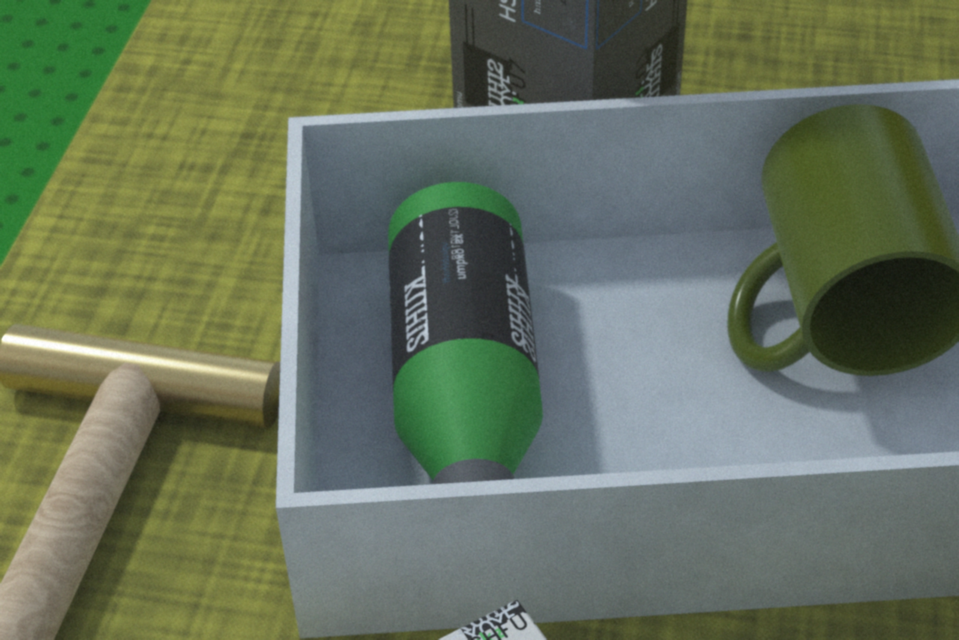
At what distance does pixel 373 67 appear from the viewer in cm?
81.7

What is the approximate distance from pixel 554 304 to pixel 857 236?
0.470 feet

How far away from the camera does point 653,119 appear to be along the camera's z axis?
67.6 cm

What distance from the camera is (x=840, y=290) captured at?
0.666m

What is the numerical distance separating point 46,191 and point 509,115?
0.752 feet

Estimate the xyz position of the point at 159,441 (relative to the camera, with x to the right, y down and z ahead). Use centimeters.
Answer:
(-12.6, 4.8, 65.1)

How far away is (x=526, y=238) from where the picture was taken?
720mm

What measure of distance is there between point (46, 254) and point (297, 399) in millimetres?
210

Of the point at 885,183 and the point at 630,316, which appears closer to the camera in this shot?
the point at 885,183

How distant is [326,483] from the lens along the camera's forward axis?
0.630 m

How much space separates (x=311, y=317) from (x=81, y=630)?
15.0 centimetres

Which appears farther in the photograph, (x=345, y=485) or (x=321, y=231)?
(x=321, y=231)

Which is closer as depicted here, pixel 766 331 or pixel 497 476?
pixel 497 476

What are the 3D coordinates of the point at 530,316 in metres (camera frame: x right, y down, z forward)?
(0.020, -0.001, 0.638)

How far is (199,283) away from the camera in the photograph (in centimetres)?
71.3

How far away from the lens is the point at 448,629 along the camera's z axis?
58.6 cm

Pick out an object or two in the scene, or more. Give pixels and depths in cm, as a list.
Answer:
- bottle (462, 333): 60.7 cm

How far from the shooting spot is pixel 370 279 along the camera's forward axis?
0.707 meters
